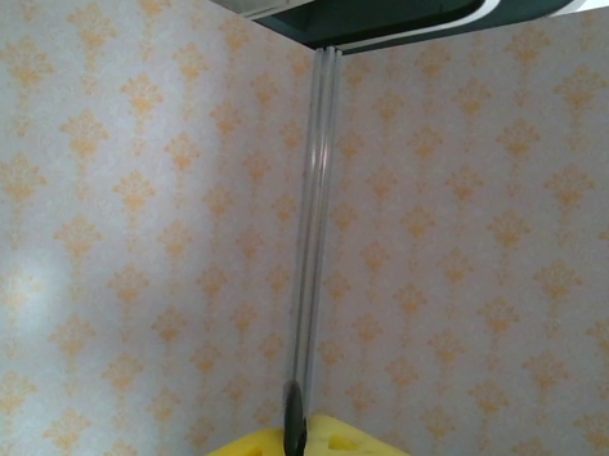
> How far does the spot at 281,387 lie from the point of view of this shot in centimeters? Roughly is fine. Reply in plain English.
I'd say 91cm.
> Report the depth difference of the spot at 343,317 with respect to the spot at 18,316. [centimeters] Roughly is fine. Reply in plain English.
The spot at 343,317 sits 32cm further back.
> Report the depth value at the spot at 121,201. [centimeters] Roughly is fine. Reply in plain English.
65cm from the camera.
